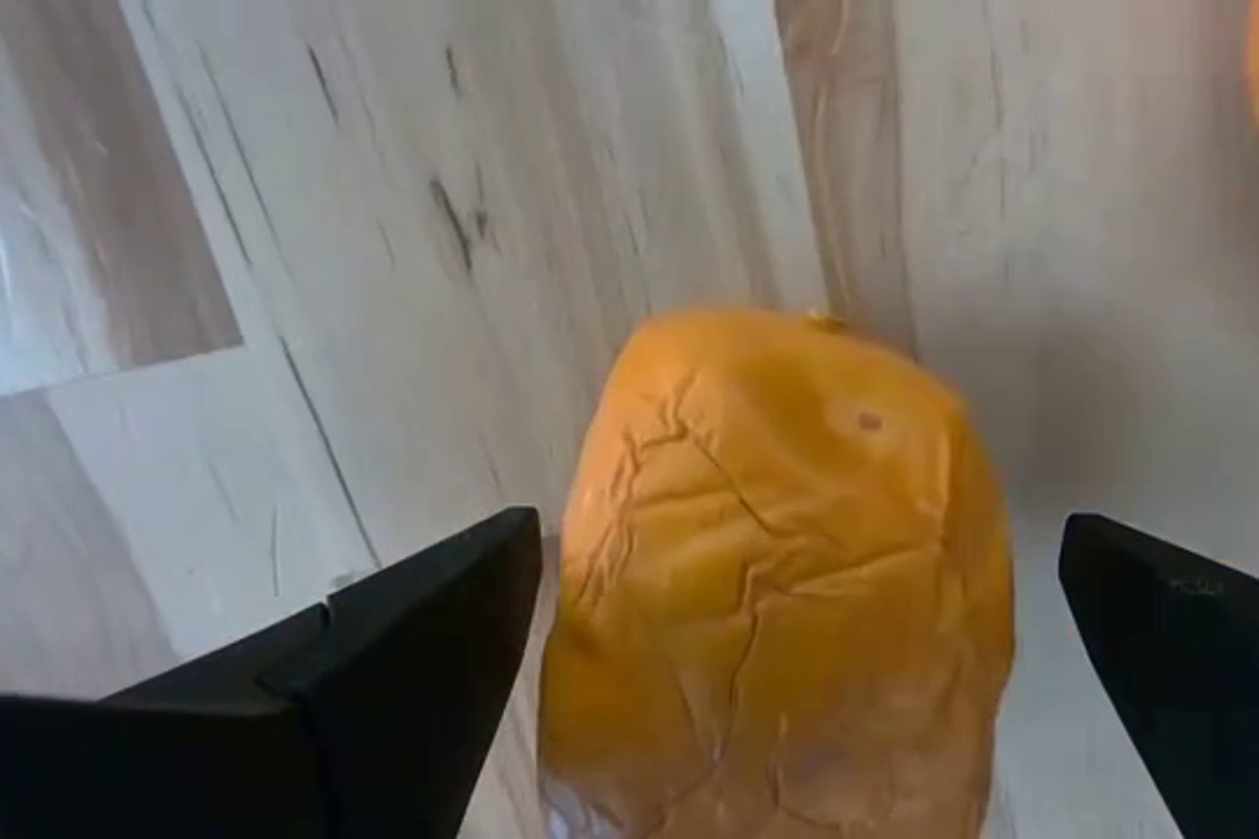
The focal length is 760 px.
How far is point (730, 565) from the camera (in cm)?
7.1
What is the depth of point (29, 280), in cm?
11.4
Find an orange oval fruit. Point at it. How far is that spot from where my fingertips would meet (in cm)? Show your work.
Where the fingertips would meet: at (803, 557), depth ≈ 11.0 cm
Orange oval fruit: at (782, 639), depth ≈ 7.1 cm
Forward = object depth - fingertip depth = 7.1 - 11.0 = -3.9 cm
Right of the fingertips ≈ -0.6 cm
Down from the fingertips ≈ 0.1 cm
Total distance = √(forward² + right² + down²) = √((-3.9)² + (-0.6)² + 0.1²) = 3.9 cm
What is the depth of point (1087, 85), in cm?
10.4
